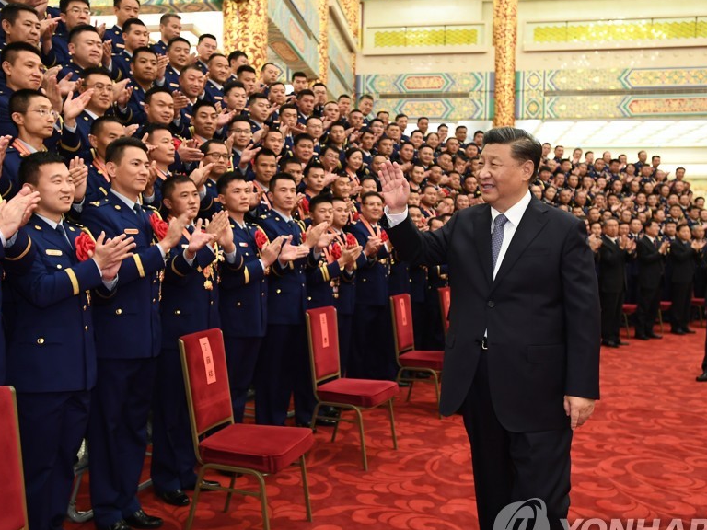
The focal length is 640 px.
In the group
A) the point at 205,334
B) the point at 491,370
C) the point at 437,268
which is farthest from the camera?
the point at 437,268

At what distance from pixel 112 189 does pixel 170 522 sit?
4.70 feet

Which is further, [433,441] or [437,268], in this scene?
[437,268]

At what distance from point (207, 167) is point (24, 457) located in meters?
1.72

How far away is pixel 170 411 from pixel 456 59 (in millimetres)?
12517

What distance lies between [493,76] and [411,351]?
10535 mm

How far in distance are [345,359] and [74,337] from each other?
95.9 inches

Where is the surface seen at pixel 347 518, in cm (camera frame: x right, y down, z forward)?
(-3, 110, 280)

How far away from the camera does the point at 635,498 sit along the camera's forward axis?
311cm

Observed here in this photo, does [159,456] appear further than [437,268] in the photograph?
No

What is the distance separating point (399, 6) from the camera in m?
17.1

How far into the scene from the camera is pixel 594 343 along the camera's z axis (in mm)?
1835

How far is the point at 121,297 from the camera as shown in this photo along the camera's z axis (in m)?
2.56

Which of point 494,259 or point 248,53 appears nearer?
point 494,259

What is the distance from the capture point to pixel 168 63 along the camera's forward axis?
4978mm

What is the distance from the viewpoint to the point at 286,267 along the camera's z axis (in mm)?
3776

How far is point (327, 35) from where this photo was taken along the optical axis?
11660 millimetres

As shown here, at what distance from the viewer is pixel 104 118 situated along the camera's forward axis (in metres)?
2.98

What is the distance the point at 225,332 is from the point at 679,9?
1678 centimetres

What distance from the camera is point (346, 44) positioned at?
45.6ft

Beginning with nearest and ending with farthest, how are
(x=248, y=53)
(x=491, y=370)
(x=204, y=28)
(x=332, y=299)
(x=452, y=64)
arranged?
1. (x=491, y=370)
2. (x=332, y=299)
3. (x=248, y=53)
4. (x=204, y=28)
5. (x=452, y=64)

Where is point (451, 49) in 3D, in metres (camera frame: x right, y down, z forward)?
(2.15, -4.73, 13.95)

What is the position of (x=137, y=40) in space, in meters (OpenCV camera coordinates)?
(-1.54, -1.61, 4.57)
